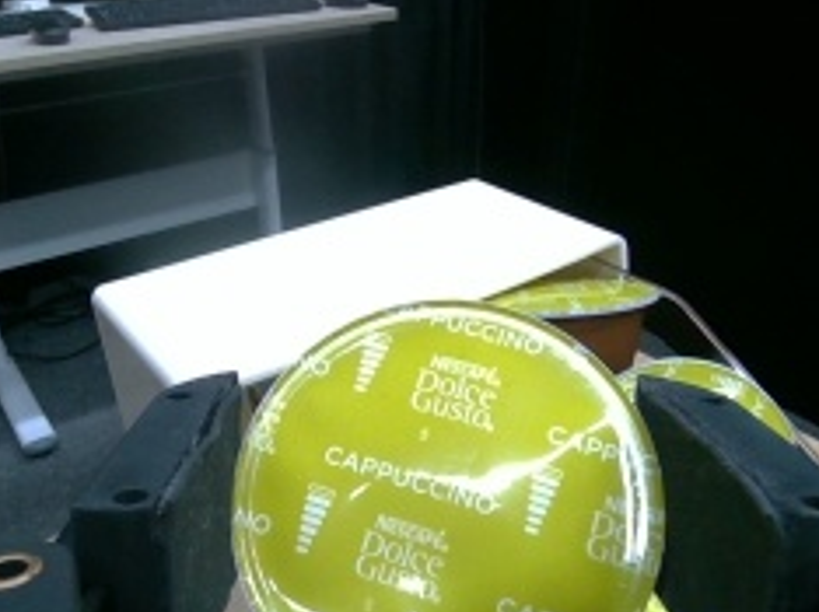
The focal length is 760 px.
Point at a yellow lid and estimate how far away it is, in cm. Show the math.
Position in the image: (449, 505)
Edges: (236, 515), (659, 515)
Size in the image = 659 − 236 = 423 px
Actual size ≈ 4.9 cm
Depth = focal length × actual size / size in the image = 760 × 4.9 / 423 = 8.8 cm
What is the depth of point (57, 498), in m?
1.370
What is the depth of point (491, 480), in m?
0.086
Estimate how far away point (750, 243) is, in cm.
114.2
